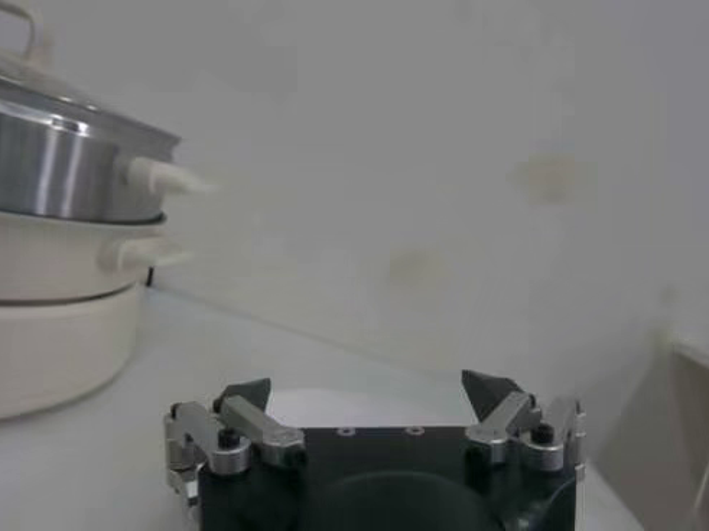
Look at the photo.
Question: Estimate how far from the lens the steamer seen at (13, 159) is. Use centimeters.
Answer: 27.5 centimeters

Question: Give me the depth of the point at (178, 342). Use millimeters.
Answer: 543 millimeters

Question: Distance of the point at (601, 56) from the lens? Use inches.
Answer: 26.5 inches

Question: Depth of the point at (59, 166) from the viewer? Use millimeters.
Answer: 295 millimeters

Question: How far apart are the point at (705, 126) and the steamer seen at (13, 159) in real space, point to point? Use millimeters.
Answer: 823 millimeters

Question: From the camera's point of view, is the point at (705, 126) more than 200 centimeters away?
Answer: no

